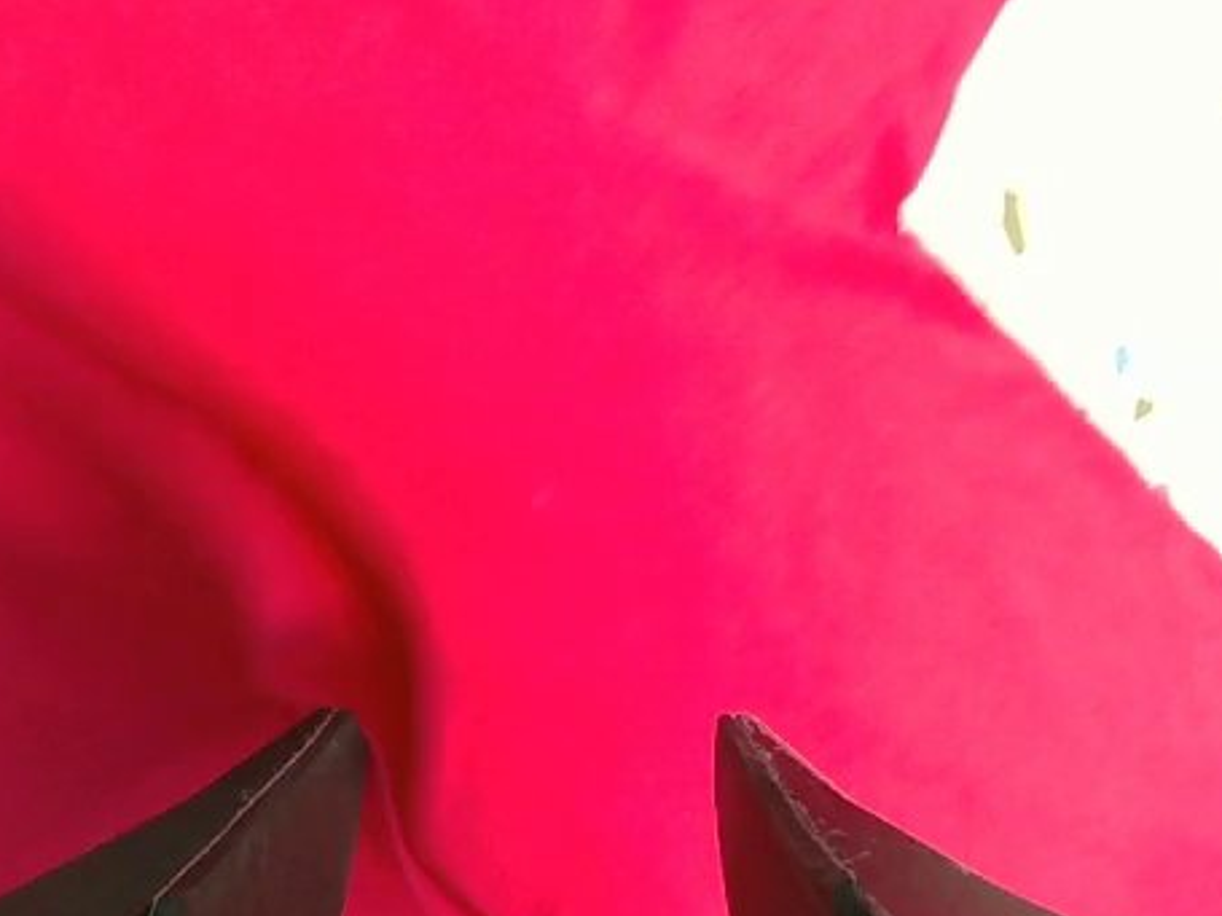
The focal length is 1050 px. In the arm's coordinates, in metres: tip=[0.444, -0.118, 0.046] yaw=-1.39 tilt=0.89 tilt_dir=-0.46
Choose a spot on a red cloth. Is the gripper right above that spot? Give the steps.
Red cloth: pixel (256, 312)
Spot straight below the gripper: (427, 683)
Gap right in the picture ≈ -0.026 m
Gap up in the picture ≈ 0.059 m
Picture right, in the arm's axes = (cos(yaw), sin(yaw)) = (cos(-1.39), sin(-1.39)) = (0.180, -0.984)
Picture up, in the arm's axes = (-sin(yaw), cos(yaw)) = (0.984, 0.180)
Move = gap right × picture right + gap up × picture up = -0.026 × (0.180, -0.984) + 0.059 × (0.984, 0.180) = (0.053, 0.036) m
New position = tip + move = (0.444, -0.118) + (0.053, 0.036) = (0.497, -0.082) m
Length of the move = √(0.053² + 0.036²) = 0.064 m
Lined up (within 0.02 m)? 0.064 ≥ 0.02, so no
